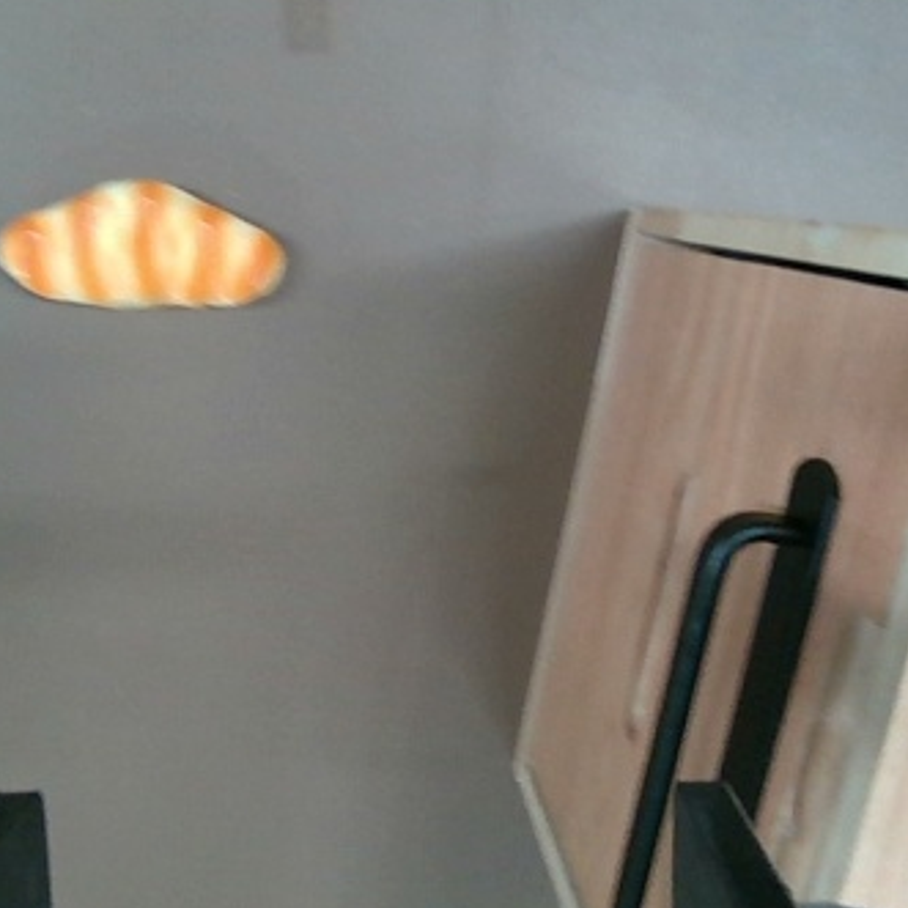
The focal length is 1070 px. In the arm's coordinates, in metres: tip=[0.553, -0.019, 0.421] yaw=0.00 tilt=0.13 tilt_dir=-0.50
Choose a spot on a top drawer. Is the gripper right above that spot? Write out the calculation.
Top drawer: at (731, 536)
Going straight down, the gripper lands at: (313, 334)
Gap right in the image ≈ 0.127 m
Gap up in the image ≈ -0.028 m
Image right, in the arm's axes = (cos(yaw), sin(yaw)) = (cos(0.00), sin(0.00)) = (1.000, 0.000)
Image up, in the arm's axes = (-sin(yaw), cos(yaw)) = (0.000, 1.000)
Move = gap right · image right + gap up · image up = 0.127 · (1.000, 0.000) + (-0.028) · (0.000, 1.000) = (0.127, -0.028) m
Target = tip + move = (0.553, -0.019) + (0.127, -0.028) = (0.680, -0.047) m
Length of the move = √(0.127² + (-0.028)²) = 0.130 m
Lined up (within 0.02 m)? 0.130 ≥ 0.02, so no
